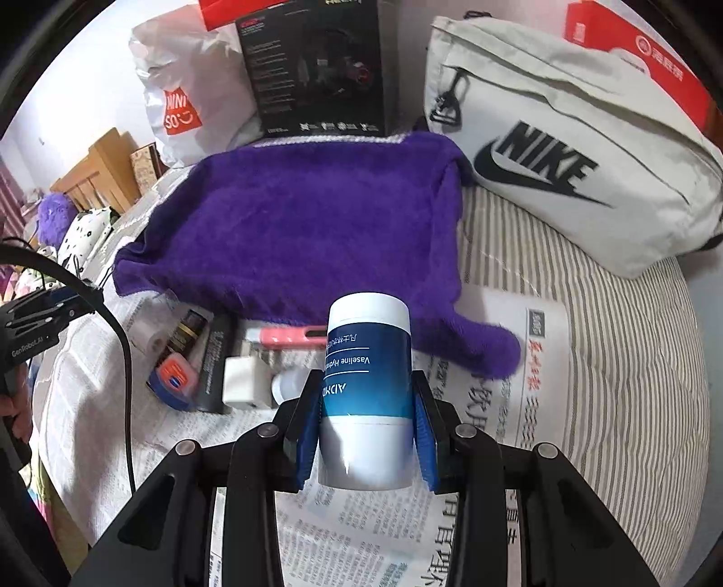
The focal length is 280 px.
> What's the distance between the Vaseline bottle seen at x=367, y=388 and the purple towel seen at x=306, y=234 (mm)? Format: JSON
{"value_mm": 184}
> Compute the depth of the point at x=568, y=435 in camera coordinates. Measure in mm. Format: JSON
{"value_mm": 135}
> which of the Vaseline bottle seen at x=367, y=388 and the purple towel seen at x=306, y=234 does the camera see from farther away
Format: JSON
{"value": "purple towel"}
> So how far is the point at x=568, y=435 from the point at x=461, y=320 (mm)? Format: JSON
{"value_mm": 115}
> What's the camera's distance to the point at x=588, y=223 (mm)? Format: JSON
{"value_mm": 187}
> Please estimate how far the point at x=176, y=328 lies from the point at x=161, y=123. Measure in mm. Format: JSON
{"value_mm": 395}
